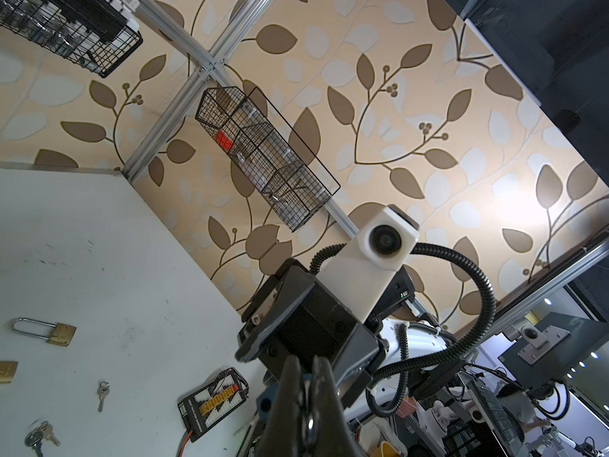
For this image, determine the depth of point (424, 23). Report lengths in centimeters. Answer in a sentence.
From the viewpoint of this photo, point (424, 23) is 63.9 cm away.

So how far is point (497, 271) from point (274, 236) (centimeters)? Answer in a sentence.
The 3D distance between point (497, 271) and point (274, 236) comes to 63.1 cm.

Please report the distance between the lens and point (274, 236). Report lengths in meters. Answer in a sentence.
The range from the camera to point (274, 236) is 0.789 m.

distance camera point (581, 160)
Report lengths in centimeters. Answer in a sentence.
The estimated depth of point (581, 160) from the camera is 61.2 cm.

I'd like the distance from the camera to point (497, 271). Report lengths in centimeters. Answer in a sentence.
Point (497, 271) is at a depth of 67.8 cm.

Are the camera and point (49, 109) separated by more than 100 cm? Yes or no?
no

